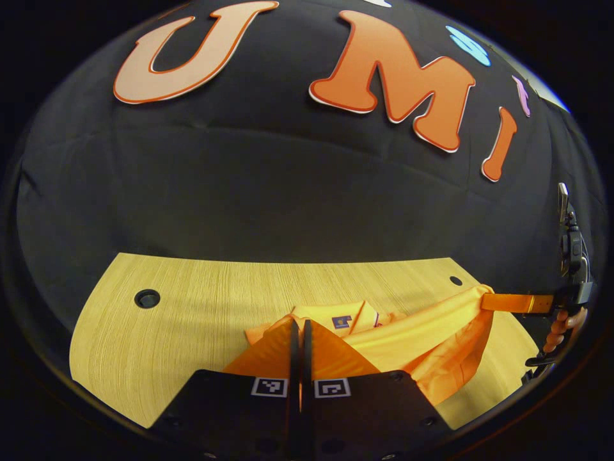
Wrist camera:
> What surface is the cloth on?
It is lying on a light wood-grain table.
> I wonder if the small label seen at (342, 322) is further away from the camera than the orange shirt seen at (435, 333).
yes
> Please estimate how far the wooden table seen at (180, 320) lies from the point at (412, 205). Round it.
56 cm
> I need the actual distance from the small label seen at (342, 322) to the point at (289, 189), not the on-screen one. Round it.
30 cm
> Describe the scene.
A yellow-orange garment lies on a light wooden table in front of a black cloth backdrop with large orange letters on it. A gripper with black-and-white square markers is at the bottom, and another gripper held by a hand at the right is holding part of the garment.
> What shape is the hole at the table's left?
It is round, with a dark rim.
